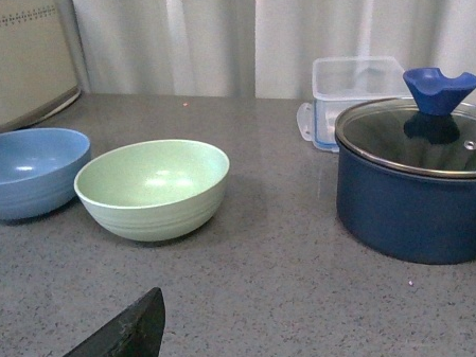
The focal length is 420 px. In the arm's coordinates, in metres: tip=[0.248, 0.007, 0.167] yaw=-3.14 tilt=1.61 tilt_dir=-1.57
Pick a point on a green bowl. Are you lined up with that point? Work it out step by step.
Green bowl: pixel (154, 190)
Spot straight below the gripper: below the picture
Error right in the picture: about -0.161 m
Error up in the picture: about 0.319 m
Picture right, in the arm's axes = (cos(yaw), sin(yaw)) = (cos(-3.14), sin(-3.14)) = (-1.000, -0.002)
Picture up, in the arm's axes = (-sin(yaw), cos(yaw)) = (0.002, -1.000)
Move = error right * picture right + error up * picture up = -0.161 * (-1.000, -0.002) + 0.319 * (0.002, -1.000) = (0.162, -0.319) m
Target = tip + move = (0.248, 0.007) + (0.162, -0.319) = (0.410, -0.312) m
Distance to move = sqrt(0.162^2 + (-0.319)^2) = 0.358 m
Lined up (within 0.02 m)? 0.358 >= 0.02, so no
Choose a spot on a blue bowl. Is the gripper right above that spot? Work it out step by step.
Blue bowl: pixel (3, 190)
Spot straight below the gripper: below the picture
Error right in the picture: about -0.270 m
Error up in the picture: about 0.252 m
Picture right, in the arm's axes = (cos(yaw), sin(yaw)) = (cos(-3.14), sin(-3.14)) = (-1.000, -0.002)
Picture up, in the arm's axes = (-sin(yaw), cos(yaw)) = (0.002, -1.000)
Move = error right * picture right + error up * picture up = -0.270 * (-1.000, -0.002) + 0.252 * (0.002, -1.000) = (0.271, -0.251) m
Target = tip + move = (0.248, 0.007) + (0.271, -0.251) = (0.519, -0.244) m
Distance to move = sqrt(0.271^2 + (-0.251)^2) = 0.369 m
Lined up (within 0.02 m)? 0.369 >= 0.02, so no
